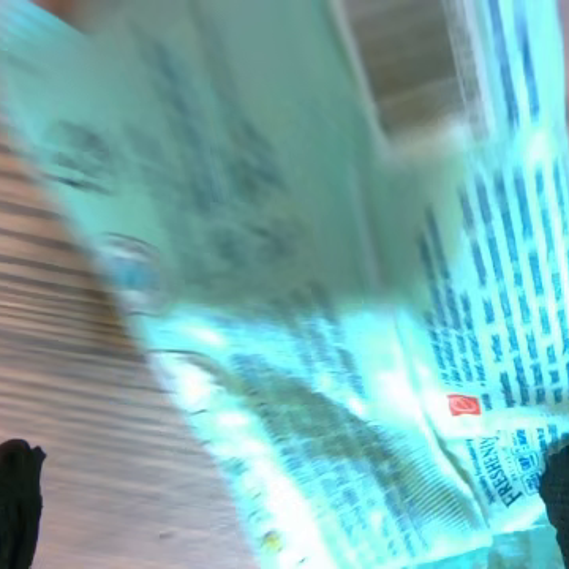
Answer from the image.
Operator: fingers -> the green packet seen at column 308, row 180: lateral, vertical, depth?
Robot: To get to the green packet seen at column 308, row 180: 0.0 centimetres right, 4.9 centimetres up and 2.2 centimetres forward.
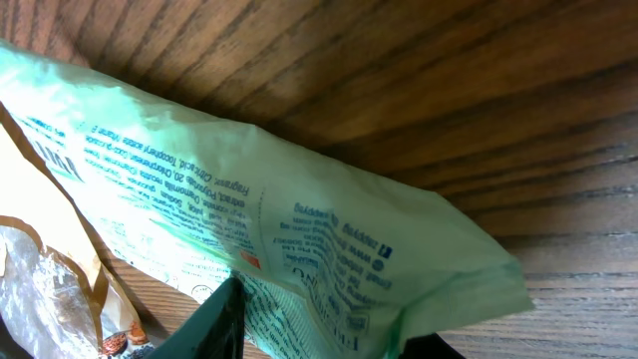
Operator: fingers -> the green packet seen at column 440, row 274: lateral, vertical, depth?
Robot: To get to the green packet seen at column 440, row 274: 2.6 centimetres right, 2.6 centimetres up and 2.0 centimetres back.
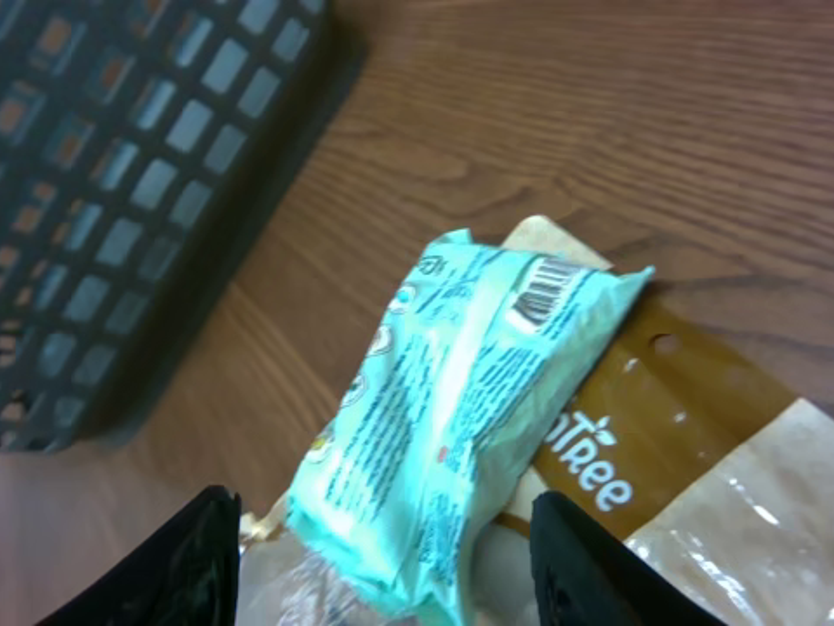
Operator: fingers -> the dark basket seen at column 82, row 131: lateral, vertical, depth?
Robot: To get to the dark basket seen at column 82, row 131: 15.2 centimetres left, 3.8 centimetres up and 20.4 centimetres forward.
